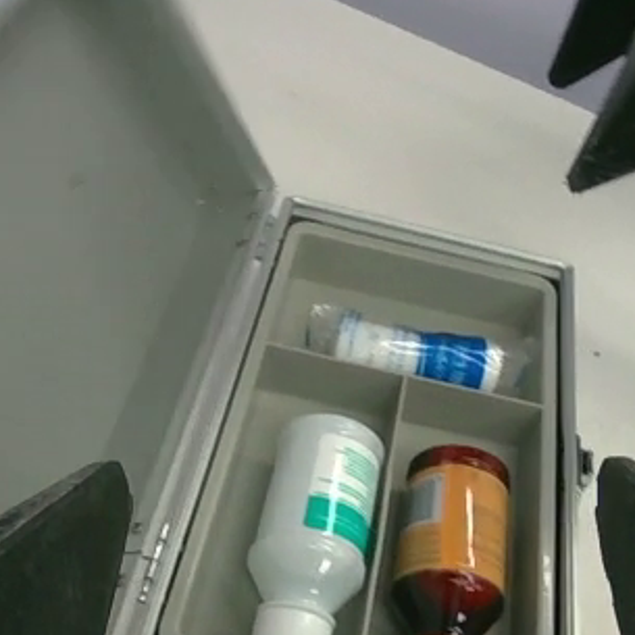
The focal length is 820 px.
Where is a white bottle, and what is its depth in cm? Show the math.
Position in the image: (309, 550)
Endpoints: (260, 524), (365, 550)
Size in pixels = √((365 - 260)² + (550 - 524)²) = 108 px
Real size ≈ 4.1 cm
Distance from the camera = focal length · real size / size in pixels = 820 · 4.1 / 108 = 31.1 cm
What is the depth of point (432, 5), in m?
0.827
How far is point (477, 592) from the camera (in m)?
0.304
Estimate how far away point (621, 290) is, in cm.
60.7
